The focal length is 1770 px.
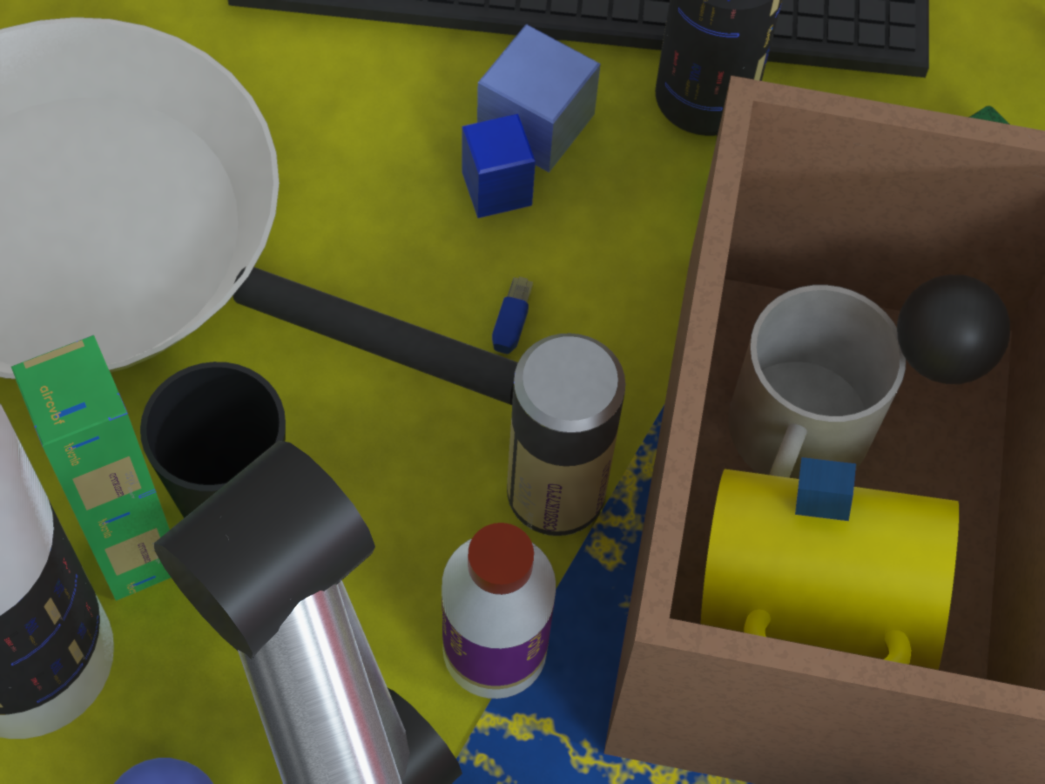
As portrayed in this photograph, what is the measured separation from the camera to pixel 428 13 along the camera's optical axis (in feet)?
3.57

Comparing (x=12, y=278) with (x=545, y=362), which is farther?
(x=12, y=278)

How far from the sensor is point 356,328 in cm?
93.5

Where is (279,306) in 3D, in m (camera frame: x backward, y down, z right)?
(-0.952, -0.046, -0.131)

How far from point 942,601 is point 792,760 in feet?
0.35

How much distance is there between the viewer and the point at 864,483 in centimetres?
96.1

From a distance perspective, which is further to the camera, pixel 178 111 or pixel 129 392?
pixel 178 111

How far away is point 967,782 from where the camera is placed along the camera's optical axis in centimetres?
82.0

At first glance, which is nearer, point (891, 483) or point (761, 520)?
point (761, 520)

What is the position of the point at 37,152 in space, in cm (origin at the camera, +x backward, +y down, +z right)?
(-104.1, -14.1, -28.6)

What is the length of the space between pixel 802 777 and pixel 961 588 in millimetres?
147

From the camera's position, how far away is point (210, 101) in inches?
40.78

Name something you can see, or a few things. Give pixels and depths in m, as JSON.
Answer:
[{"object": "mug", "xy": [832, 570], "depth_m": 0.819}, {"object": "block", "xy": [497, 165], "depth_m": 0.995}]

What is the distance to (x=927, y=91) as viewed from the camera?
1090 mm

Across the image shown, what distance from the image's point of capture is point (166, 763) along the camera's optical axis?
0.83 meters

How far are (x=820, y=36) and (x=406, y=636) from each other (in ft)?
1.49

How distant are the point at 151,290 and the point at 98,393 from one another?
244 millimetres

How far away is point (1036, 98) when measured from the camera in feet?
3.58
